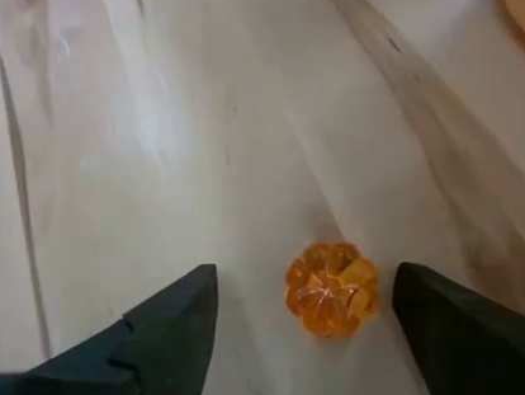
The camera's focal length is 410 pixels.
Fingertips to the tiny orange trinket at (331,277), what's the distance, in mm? The fingertips are 7 millimeters from the tiny orange trinket at (331,277).
